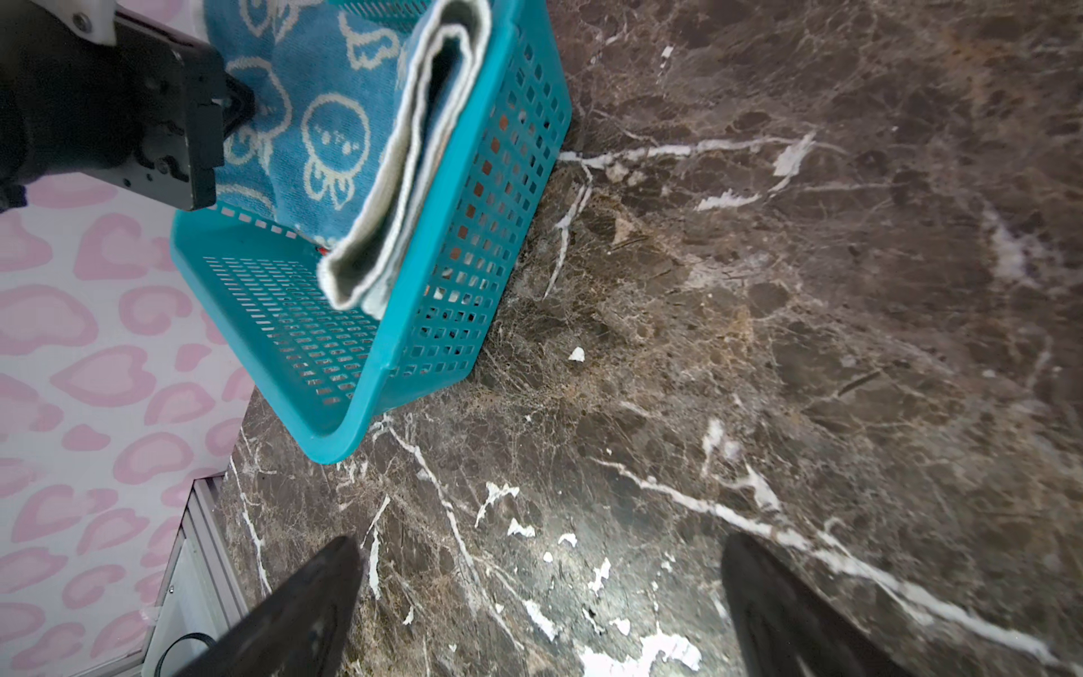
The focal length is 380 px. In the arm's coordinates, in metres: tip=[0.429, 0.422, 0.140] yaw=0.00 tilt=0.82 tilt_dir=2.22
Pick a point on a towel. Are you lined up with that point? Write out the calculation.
Towel: pixel (362, 90)
Where the gripper would land, going straight down: (666, 475)
Offset right in the picture ≈ -0.157 m
Offset up in the picture ≈ 0.221 m
Picture right, in the arm's axes = (cos(yaw), sin(yaw)) = (cos(0.00), sin(0.00)) = (1.000, 0.000)
Picture up, in the arm's axes = (-sin(yaw), cos(yaw)) = (0.000, 1.000)
Move = offset right × picture right + offset up × picture up = -0.157 × (1.000, 0.000) + 0.221 × (0.000, 1.000) = (-0.157, 0.221) m
New position = tip + move = (0.429, 0.422) + (-0.157, 0.221) = (0.272, 0.643) m
Distance to move = √((-0.157)² + 0.221²) = 0.271 m
Lined up (within 0.02 m)? 0.271 ≥ 0.02, so no
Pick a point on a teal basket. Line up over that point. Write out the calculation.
Teal basket: pixel (336, 368)
Where the gripper would land, going straight down: (666, 475)
Offset right in the picture ≈ -0.187 m
Offset up in the picture ≈ 0.057 m
Picture right, in the arm's axes = (cos(yaw), sin(yaw)) = (cos(0.00), sin(0.00)) = (1.000, 0.000)
Picture up, in the arm's axes = (-sin(yaw), cos(yaw)) = (0.000, 1.000)
Move = offset right × picture right + offset up × picture up = -0.187 × (1.000, 0.000) + 0.057 × (0.000, 1.000) = (-0.187, 0.057) m
New position = tip + move = (0.429, 0.422) + (-0.187, 0.057) = (0.242, 0.479) m
Distance to move = √((-0.187)² + 0.057²) = 0.195 m
Lined up before the move (within 0.02 m)? 0.195 ≥ 0.02, so no
